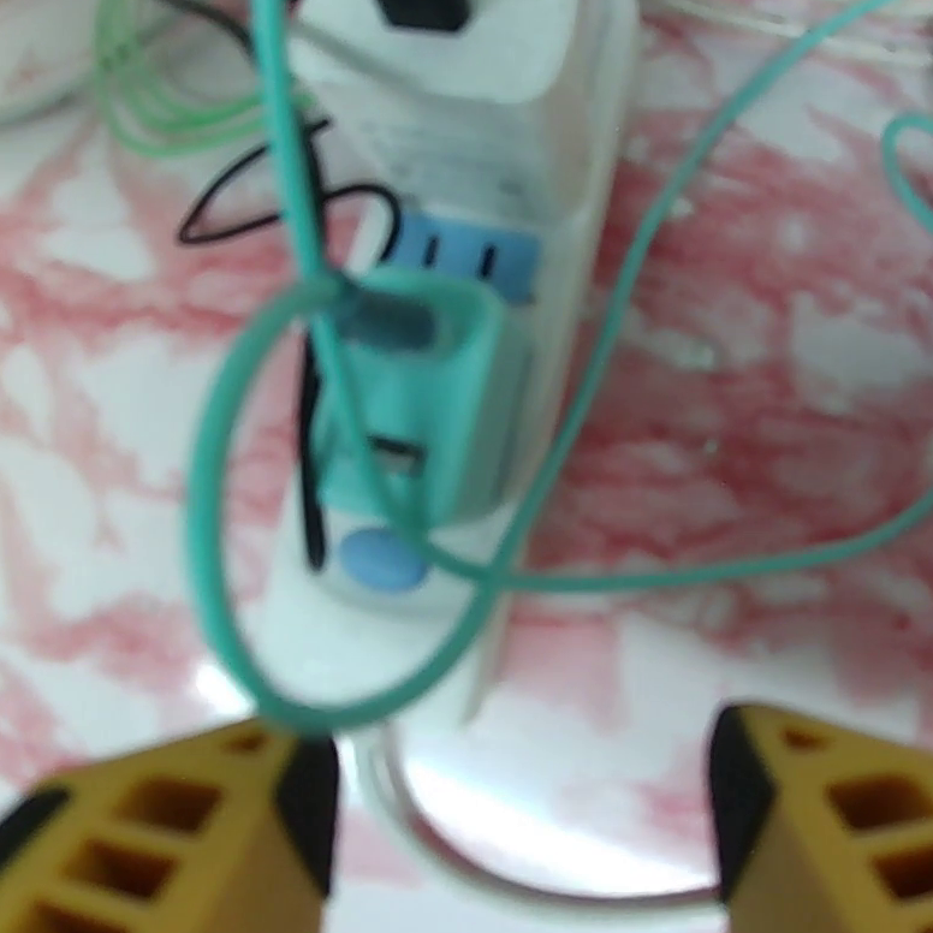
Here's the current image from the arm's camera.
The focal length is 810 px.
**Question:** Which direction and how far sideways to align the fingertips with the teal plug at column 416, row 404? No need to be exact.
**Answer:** 0.02 m left

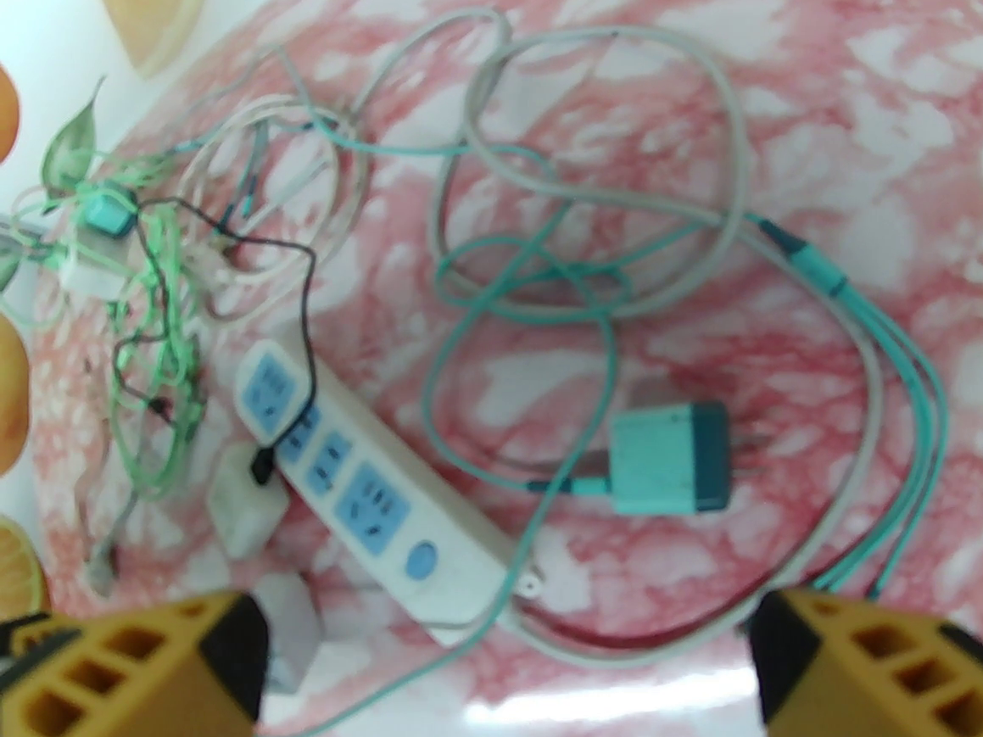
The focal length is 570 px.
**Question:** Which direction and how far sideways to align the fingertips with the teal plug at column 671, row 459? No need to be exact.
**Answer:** 0.06 m right

